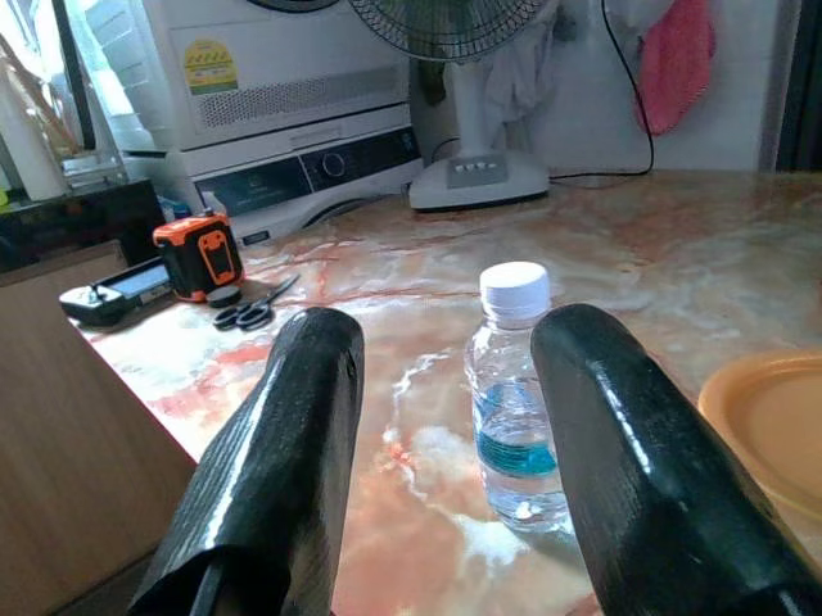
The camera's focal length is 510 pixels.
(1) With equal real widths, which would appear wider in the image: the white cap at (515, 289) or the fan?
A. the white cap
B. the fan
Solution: A
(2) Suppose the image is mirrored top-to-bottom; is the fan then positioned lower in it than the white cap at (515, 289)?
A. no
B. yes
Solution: B
